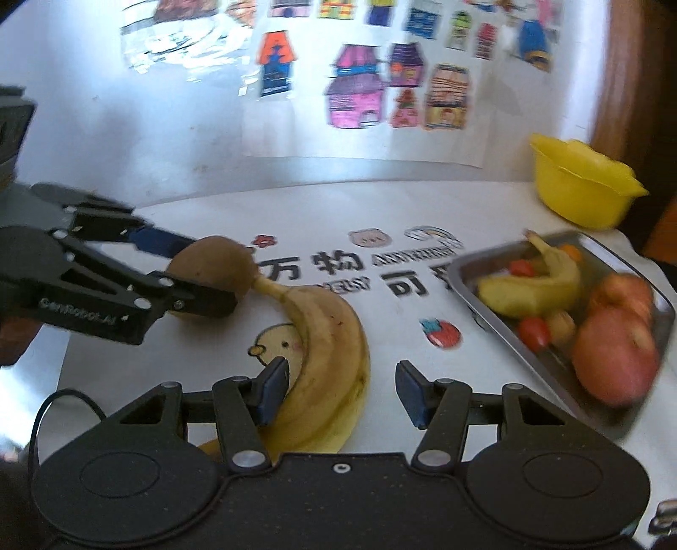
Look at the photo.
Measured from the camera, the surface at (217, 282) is 0.17 m away.
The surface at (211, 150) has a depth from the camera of 0.32 m.
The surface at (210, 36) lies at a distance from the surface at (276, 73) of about 0.09 m.
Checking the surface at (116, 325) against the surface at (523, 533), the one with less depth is the surface at (523, 533).
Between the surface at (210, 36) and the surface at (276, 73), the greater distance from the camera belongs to the surface at (276, 73).
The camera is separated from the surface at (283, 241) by 0.29 m.
